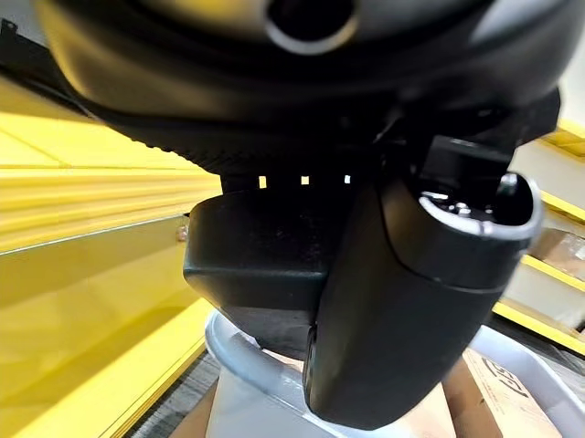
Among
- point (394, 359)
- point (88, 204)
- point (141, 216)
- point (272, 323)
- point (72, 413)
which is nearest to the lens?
point (394, 359)

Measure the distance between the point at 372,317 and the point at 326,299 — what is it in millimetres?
15

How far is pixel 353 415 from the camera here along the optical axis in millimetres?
86

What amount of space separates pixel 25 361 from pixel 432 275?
2.190ft

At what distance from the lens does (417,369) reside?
0.067 meters

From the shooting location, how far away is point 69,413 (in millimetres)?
425

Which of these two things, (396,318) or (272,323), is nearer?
(396,318)

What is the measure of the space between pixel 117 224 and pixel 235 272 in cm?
21.3

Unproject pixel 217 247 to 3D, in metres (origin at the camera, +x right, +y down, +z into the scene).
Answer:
(-0.026, 0.004, 0.080)

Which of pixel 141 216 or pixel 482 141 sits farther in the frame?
pixel 141 216

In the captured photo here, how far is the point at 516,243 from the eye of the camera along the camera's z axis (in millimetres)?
47

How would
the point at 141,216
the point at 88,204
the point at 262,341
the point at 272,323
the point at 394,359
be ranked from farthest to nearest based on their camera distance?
the point at 141,216 > the point at 88,204 > the point at 262,341 > the point at 272,323 > the point at 394,359

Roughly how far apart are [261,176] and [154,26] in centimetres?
4.6

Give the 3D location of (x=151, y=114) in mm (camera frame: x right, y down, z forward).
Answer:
(-30, -23, 53)

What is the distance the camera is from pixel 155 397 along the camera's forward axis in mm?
516

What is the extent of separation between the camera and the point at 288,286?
75 millimetres

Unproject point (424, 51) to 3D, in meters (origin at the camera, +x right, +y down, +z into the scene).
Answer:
(0.017, -0.027, 0.040)

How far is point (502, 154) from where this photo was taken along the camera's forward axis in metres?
0.051

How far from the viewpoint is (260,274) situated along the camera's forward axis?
0.246 ft

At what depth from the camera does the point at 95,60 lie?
0.147ft

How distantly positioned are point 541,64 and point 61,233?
0.835 ft

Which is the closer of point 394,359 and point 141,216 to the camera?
point 394,359
